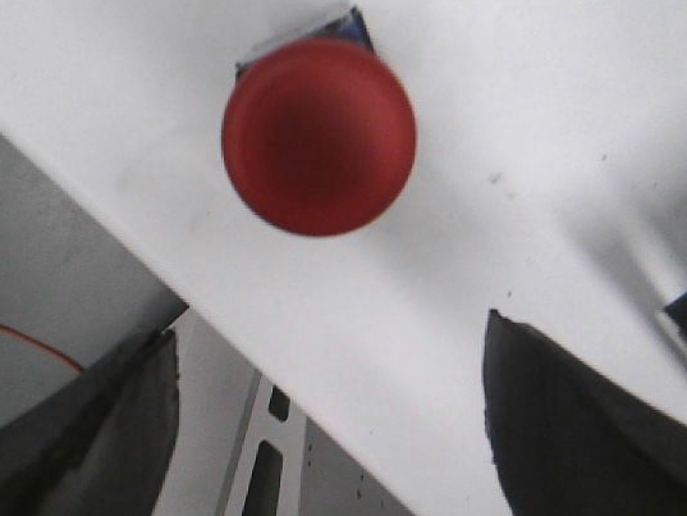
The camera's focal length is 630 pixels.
Estimate how far from the lens point (15, 307) is. I need it in centimeters. approximately 100.2 centimetres
Compare point (289, 373) with point (128, 373): which one is closer to the camera? point (128, 373)
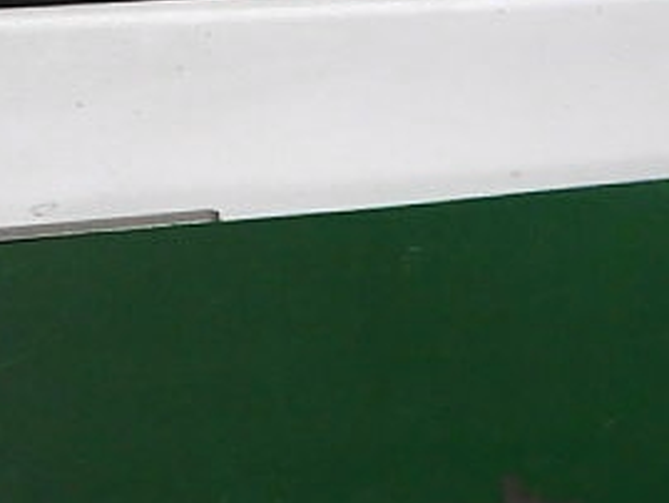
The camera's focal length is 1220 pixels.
Estimate how far from the lens point (652, 314) is. I need it in centimeters. approximately 34.9 centimetres
Compare point (133, 115) with point (13, 387): which one is closer to the camera? point (13, 387)
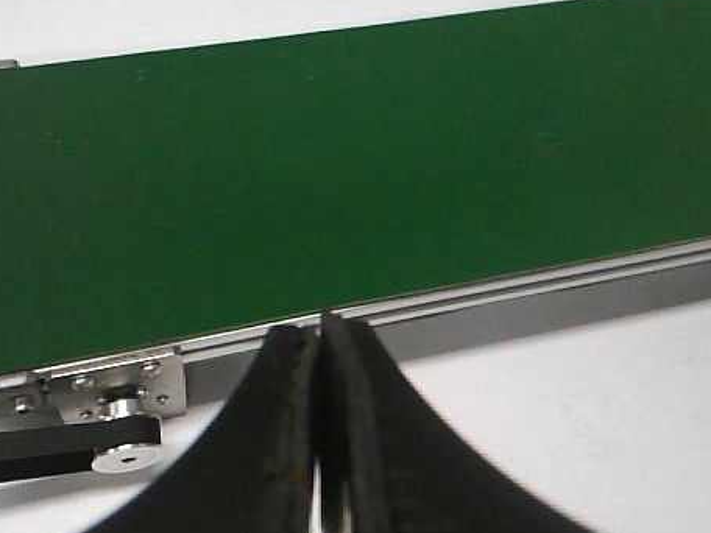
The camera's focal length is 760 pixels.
Estimate how far from the lens point (499, 265) is. I need it in centimeters. approximately 32.2 centimetres
Compare point (367, 351) with point (518, 201): which one is closer to the camera? point (367, 351)
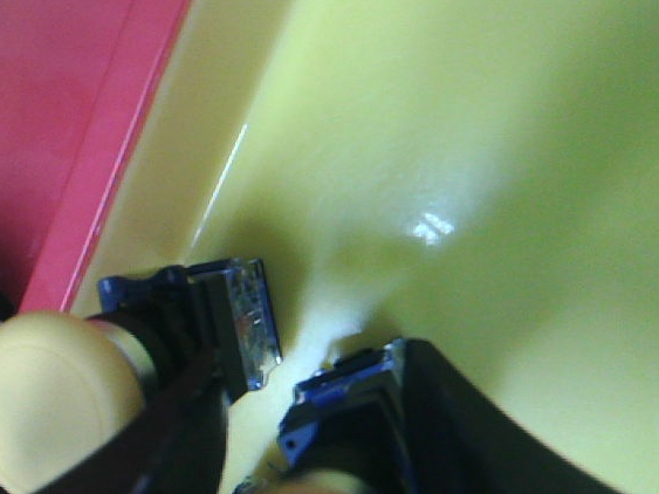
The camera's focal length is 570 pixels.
Estimate how far from the lens point (501, 460) is. I need it in centimeters. approximately 7.4 centimetres
Compare point (286, 192) with point (43, 446): which one is closer to the camera? point (43, 446)
